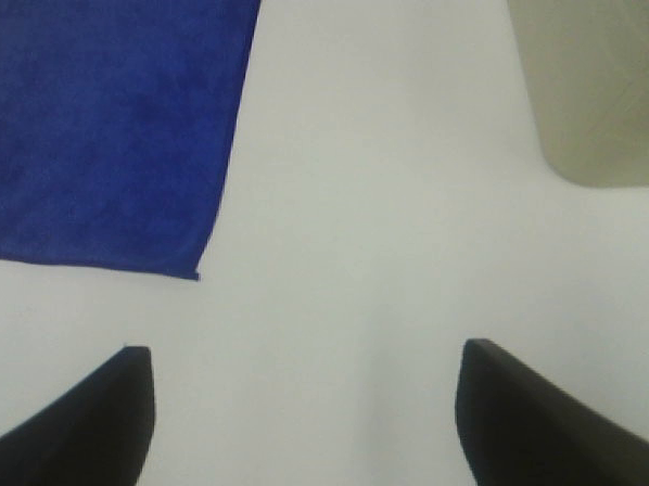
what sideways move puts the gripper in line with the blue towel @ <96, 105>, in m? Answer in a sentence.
The lateral offset of the blue towel @ <96, 105> from the gripper fingertips is 0.133 metres left.
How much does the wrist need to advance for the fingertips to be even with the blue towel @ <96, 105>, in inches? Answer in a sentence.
The blue towel @ <96, 105> lies ahead of the gripper tips, along the gripper axis, by 11.0 inches.
